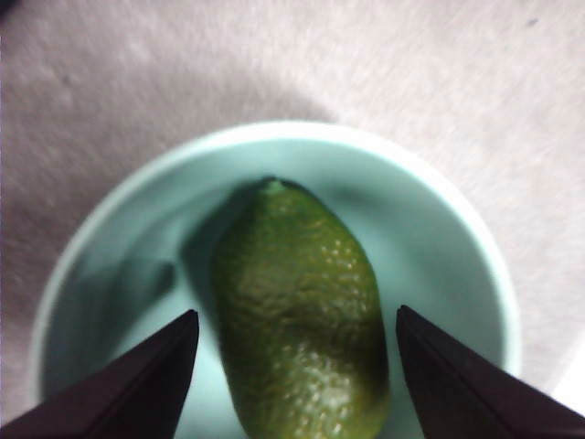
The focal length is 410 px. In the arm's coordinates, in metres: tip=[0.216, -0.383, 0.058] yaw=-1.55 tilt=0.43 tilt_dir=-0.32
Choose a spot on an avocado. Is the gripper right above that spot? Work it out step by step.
Avocado: pixel (303, 310)
Going straight down, the gripper lands at: (302, 319)
Gap right in the picture: about -0.002 m
Gap up in the picture: about 0.006 m
Picture right, in the arm's axes = (cos(yaw), sin(yaw)) = (cos(-1.55), sin(-1.55)) = (0.021, -1.000)
Picture up, in the arm's axes = (-sin(yaw), cos(yaw)) = (1.000, 0.021)
Move = gap right * picture right + gap up * picture up = -0.002 * (0.021, -1.000) + 0.006 * (1.000, 0.021) = (0.006, 0.002) m
Goal = tip + move = (0.216, -0.383) + (0.006, 0.002) = (0.222, -0.381) m
Length of the move = sqrt(0.006^2 + 0.002^2) = 0.006 m
Lined up (within 0.02 m)? 0.006 < 0.02, so yes
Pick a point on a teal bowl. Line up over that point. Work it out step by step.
Teal bowl: pixel (111, 207)
Going straight down, the gripper lands at: (302, 319)
Gap right in the picture: about -0.048 m
Gap up in the picture: about 0.032 m
Picture right, in the arm's axes = (cos(yaw), sin(yaw)) = (cos(-1.55), sin(-1.55)) = (0.021, -1.000)
Picture up, in the arm's axes = (-sin(yaw), cos(yaw)) = (1.000, 0.021)
Move = gap right * picture right + gap up * picture up = -0.048 * (0.021, -1.000) + 0.032 * (1.000, 0.021) = (0.031, 0.049) m
Goal = tip + move = (0.216, -0.383) + (0.031, 0.049) = (0.247, -0.334) m
Length of the move = sqrt(0.031^2 + 0.049^2) = 0.058 m
Lined up already (within 0.02 m)? 0.058 >= 0.02, so no
